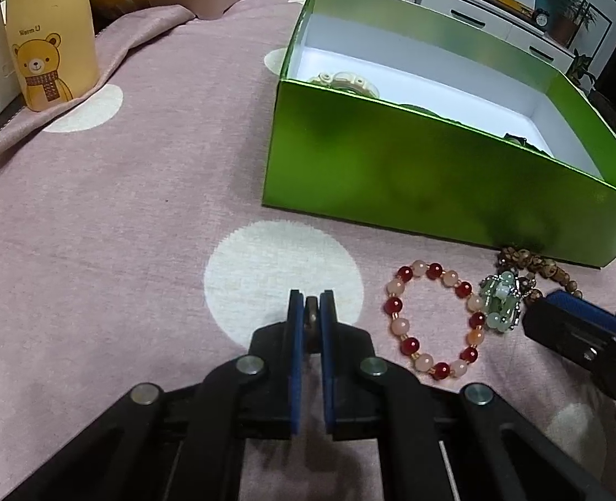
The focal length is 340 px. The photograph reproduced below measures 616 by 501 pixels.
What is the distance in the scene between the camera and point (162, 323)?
0.129m

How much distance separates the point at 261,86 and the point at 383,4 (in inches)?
5.33

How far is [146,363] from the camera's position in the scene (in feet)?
0.388

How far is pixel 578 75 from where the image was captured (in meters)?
1.708

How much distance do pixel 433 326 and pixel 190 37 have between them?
312mm

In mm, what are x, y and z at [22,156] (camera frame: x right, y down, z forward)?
(-182, -53, 152)

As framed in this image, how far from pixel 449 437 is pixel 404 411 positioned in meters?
0.019

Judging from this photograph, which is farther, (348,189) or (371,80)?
(371,80)

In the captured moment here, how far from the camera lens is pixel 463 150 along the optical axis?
0.127 m

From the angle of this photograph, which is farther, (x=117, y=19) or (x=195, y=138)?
(x=117, y=19)

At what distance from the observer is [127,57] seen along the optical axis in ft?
0.744

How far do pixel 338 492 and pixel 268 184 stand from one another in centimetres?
13.8

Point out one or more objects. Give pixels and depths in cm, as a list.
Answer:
- glossy green box (419, 178): 14.4 cm
- yellow bear bottle (48, 24): 13.1 cm

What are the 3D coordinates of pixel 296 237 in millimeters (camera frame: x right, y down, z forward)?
(-6, -6, 165)

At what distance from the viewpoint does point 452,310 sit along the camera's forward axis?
0.159 m

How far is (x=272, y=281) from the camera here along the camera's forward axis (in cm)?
15.0

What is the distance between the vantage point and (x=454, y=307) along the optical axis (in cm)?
16.0

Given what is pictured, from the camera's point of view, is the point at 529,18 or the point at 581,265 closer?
the point at 581,265
